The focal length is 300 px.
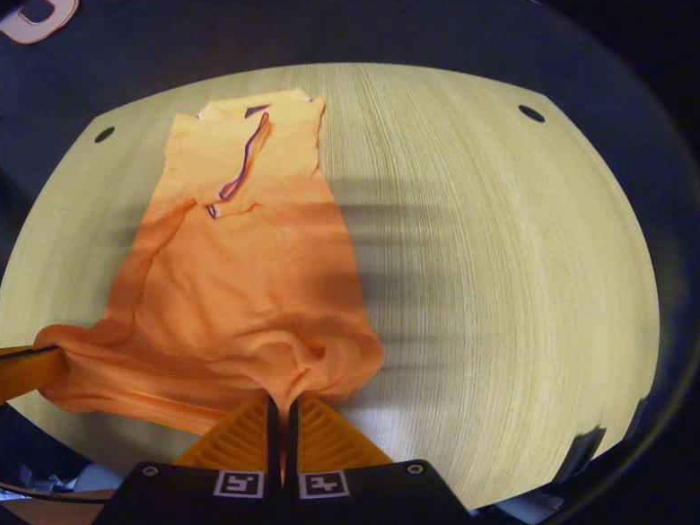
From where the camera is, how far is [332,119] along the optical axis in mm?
349

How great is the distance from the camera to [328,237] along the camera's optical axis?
0.258 m

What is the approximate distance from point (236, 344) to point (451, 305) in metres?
0.181

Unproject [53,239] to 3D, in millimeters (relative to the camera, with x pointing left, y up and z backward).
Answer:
(448, 52, -266)

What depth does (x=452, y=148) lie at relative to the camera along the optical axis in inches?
12.84

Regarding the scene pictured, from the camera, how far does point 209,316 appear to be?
21.5 cm

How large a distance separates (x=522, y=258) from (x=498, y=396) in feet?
0.490

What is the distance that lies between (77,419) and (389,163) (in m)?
0.489

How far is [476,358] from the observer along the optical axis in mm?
217

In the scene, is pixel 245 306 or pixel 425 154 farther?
pixel 425 154

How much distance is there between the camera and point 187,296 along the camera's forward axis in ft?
0.727

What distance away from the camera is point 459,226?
0.272 meters

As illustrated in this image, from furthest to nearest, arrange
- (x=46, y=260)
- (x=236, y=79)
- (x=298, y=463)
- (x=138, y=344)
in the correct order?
(x=236, y=79) > (x=46, y=260) > (x=138, y=344) > (x=298, y=463)

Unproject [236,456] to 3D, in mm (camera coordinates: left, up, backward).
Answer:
(35, -78, -74)

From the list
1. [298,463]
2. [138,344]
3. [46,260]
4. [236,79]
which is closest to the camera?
[298,463]

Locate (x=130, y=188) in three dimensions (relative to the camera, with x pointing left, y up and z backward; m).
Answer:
(0.292, 0.125, -0.300)

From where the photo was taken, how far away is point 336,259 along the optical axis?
0.247 m

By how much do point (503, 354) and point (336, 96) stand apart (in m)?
0.434

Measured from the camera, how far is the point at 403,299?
9.45 inches

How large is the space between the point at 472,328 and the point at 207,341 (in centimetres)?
22.2

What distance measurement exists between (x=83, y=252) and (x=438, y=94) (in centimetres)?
59.9

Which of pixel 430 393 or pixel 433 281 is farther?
pixel 433 281

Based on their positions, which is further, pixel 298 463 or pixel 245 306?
pixel 245 306
